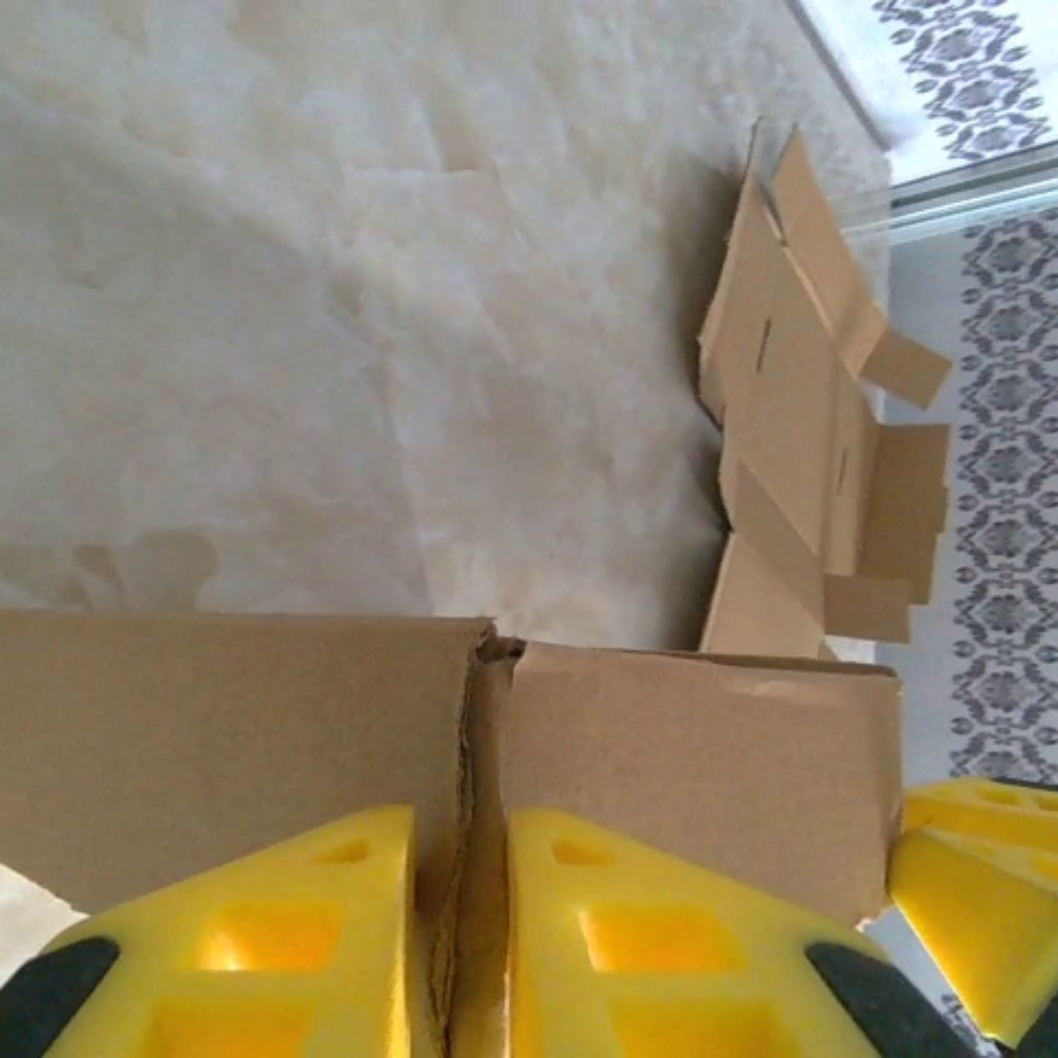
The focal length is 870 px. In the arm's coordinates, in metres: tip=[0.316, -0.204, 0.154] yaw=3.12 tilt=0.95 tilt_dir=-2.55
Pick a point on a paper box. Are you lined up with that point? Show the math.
Paper box: pixel (201, 739)
Spot straight below the gripper: (227, 785)
Offset right in the picture ≈ -0.002 m
Offset up in the picture ≈ 0.006 m
Picture right, in the arm's axes = (cos(yaw), sin(yaw)) = (cos(3.12), sin(3.12)) = (-1.000, 0.022)
Picture up, in the arm's axes = (-sin(yaw), cos(yaw)) = (-0.022, -1.000)
Move = offset right × picture right + offset up × picture up = -0.002 × (-1.000, 0.022) + 0.006 × (-0.022, -1.000) = (0.002, -0.006) m
New position = tip + move = (0.316, -0.204) + (0.002, -0.006) = (0.318, -0.210) m
Distance to move = √(0.002² + (-0.006)²) = 0.006 m
Lined up (within 0.02 m)? 0.006 < 0.02, so yes
